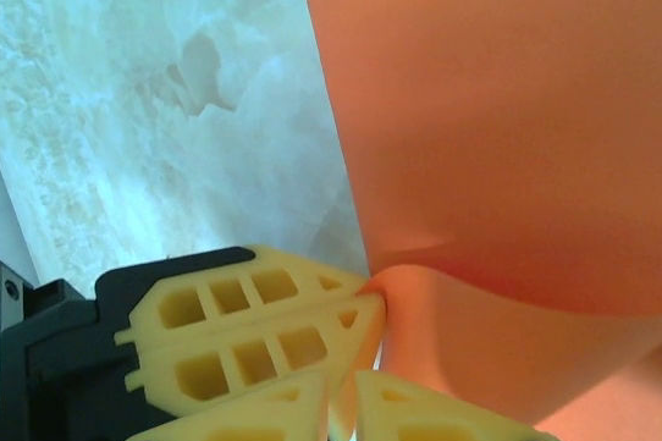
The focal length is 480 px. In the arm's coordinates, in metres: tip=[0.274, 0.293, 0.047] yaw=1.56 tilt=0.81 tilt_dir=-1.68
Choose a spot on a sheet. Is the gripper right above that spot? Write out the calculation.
Sheet: pixel (523, 95)
Going straight down, the gripper lands at: (450, 315)
Gap right in the picture ≈ 0.010 m
Gap up in the picture ≈ 0.054 m
Picture right, in the arm's axes = (cos(yaw), sin(yaw)) = (cos(1.56), sin(1.56)) = (0.011, 1.000)
Picture up, in the arm's axes = (-sin(yaw), cos(yaw)) = (-1.000, 0.011)
Move = gap right * picture right + gap up * picture up = 0.010 * (0.011, 1.000) + 0.054 * (-1.000, 0.011) = (-0.054, 0.011) m
Goal = tip + move = (0.274, 0.293) + (-0.054, 0.011) = (0.220, 0.304) m
Length of the move = sqrt((-0.054)^2 + 0.011^2) = 0.055 m
Lined up (within 0.02 m)? 0.055 >= 0.02, so no
